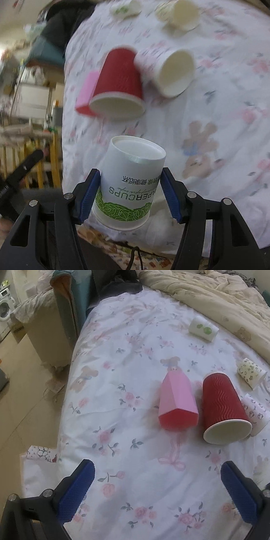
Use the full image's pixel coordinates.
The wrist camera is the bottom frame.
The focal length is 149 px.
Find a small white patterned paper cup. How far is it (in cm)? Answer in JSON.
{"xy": [256, 414], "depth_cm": 24.0}
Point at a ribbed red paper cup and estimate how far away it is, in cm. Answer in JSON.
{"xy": [224, 409], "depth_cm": 21.2}
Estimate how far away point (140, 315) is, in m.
0.397
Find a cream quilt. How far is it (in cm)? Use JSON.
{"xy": [265, 317], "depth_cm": 52.9}
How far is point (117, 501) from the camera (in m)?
0.188
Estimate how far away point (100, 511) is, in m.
0.172
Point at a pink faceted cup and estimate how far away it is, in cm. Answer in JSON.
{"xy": [178, 404], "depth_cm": 21.2}
